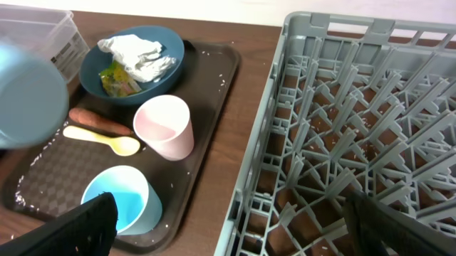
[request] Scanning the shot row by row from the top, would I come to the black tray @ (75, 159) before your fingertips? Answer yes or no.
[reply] Yes.
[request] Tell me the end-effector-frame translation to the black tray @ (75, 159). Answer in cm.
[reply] Left by 25.3 centimeters, down by 13.8 centimeters, forward by 25.2 centimeters.
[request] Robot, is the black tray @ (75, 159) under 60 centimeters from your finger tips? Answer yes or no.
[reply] Yes.
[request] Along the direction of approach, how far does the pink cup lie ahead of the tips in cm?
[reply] 24.8 centimeters.
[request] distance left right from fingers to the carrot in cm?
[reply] Left by 25.0 centimeters.
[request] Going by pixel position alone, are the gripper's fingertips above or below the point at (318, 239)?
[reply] Above.
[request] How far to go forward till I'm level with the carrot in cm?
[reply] 29.6 centimeters.
